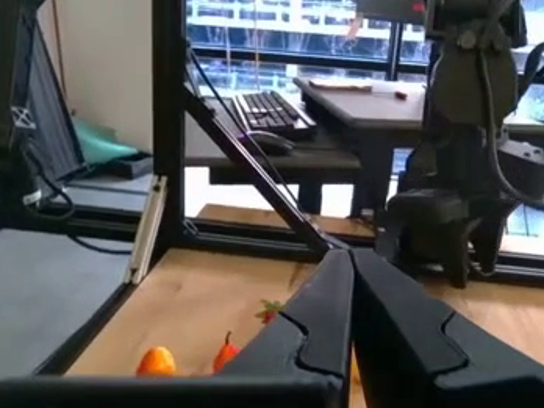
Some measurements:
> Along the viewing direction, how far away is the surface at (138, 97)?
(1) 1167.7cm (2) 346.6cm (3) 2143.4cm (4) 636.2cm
2
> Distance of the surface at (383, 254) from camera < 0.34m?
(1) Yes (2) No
2
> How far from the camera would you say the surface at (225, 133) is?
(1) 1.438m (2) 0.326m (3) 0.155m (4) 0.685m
4
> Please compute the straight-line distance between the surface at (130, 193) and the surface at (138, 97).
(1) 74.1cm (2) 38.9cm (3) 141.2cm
1
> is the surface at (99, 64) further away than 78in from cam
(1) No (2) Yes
2
